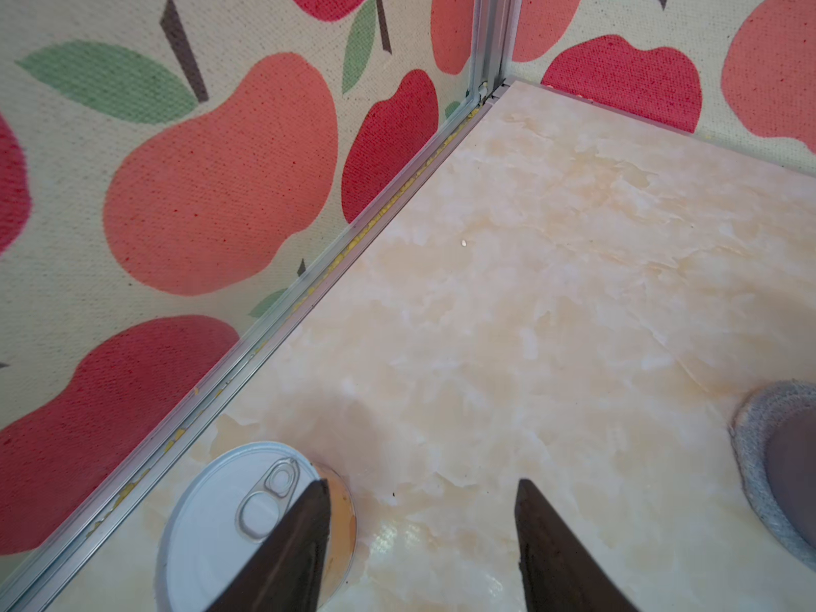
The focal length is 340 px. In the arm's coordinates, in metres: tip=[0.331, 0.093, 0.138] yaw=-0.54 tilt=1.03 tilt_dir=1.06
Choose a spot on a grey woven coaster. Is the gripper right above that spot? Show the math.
Grey woven coaster: pixel (787, 398)
Spot straight below the gripper: (430, 515)
Gap right in the picture ≈ 0.234 m
Gap up in the picture ≈ 0.057 m
Picture right, in the arm's axes = (cos(yaw), sin(yaw)) = (cos(-0.54), sin(-0.54)) = (0.858, -0.514)
Picture up, in the arm's axes = (-sin(yaw), cos(yaw)) = (0.514, 0.858)
Move = gap right · picture right + gap up · picture up = 0.234 · (0.858, -0.514) + 0.057 · (0.514, 0.858) = (0.230, -0.071) m
New position = tip + move = (0.331, 0.093) + (0.230, -0.071) = (0.561, 0.022) m
Distance to move = √(0.230² + (-0.071)²) = 0.241 m
Lined up (within 0.02 m)? 0.241 ≥ 0.02, so no
